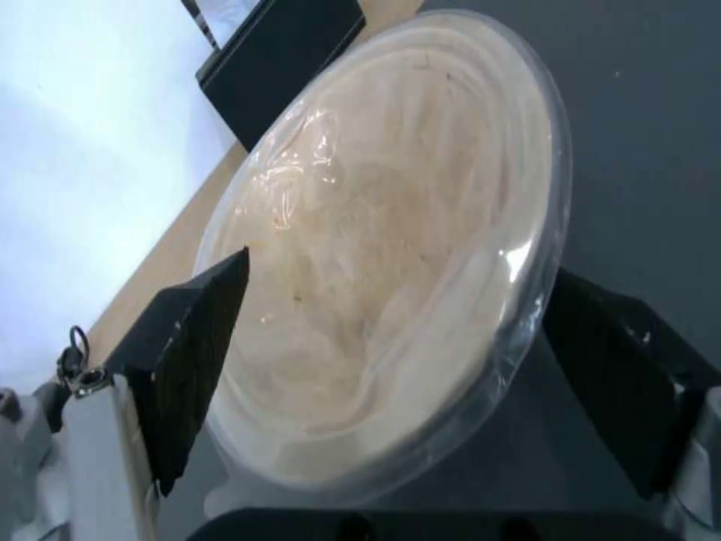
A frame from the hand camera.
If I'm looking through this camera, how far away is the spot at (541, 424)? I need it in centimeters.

13.3 centimeters or so.

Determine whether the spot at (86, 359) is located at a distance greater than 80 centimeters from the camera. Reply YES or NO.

NO

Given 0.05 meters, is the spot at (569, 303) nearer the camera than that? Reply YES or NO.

NO

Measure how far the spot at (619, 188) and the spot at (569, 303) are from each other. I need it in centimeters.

About 8.4 centimeters, straight-line.

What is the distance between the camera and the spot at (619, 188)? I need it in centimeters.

It's about 15.8 centimeters away.

